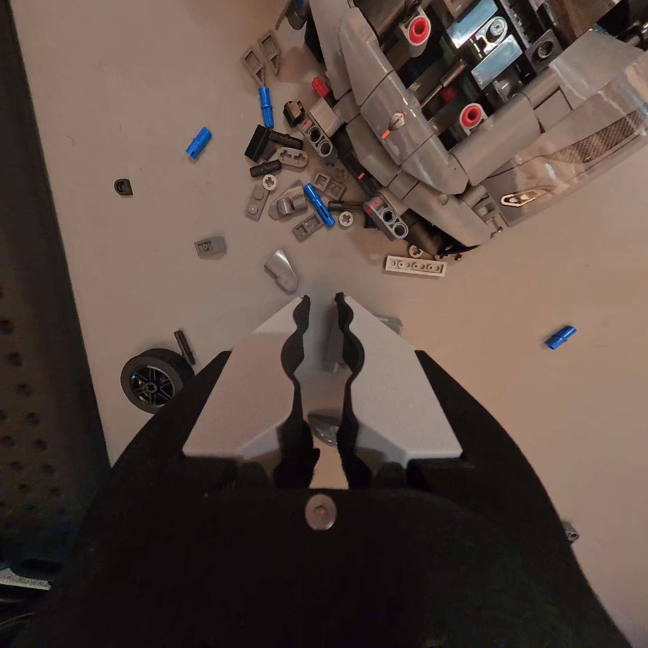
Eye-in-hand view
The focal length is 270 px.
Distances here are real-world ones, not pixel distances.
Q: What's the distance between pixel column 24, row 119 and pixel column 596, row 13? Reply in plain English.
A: Straight-line distance, pixel column 24, row 119 to pixel column 596, row 13: 24.7 centimetres.
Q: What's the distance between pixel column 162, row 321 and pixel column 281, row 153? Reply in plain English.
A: Straight-line distance, pixel column 162, row 321 to pixel column 281, row 153: 12.4 centimetres.
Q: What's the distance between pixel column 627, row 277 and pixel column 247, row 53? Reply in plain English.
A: Straight-line distance, pixel column 627, row 277 to pixel column 247, row 53: 22.3 centimetres.
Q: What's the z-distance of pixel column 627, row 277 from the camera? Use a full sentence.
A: Pixel column 627, row 277 appears at a camera distance of 14.6 centimetres.
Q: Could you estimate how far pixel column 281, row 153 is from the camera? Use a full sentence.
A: The distance from the camera to pixel column 281, row 153 is 13.9 centimetres.
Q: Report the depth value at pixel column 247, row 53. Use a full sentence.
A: Looking through the camera, pixel column 247, row 53 is about 12.7 centimetres away.
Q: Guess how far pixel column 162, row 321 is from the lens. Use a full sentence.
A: The camera is separated from pixel column 162, row 321 by 17.5 centimetres.
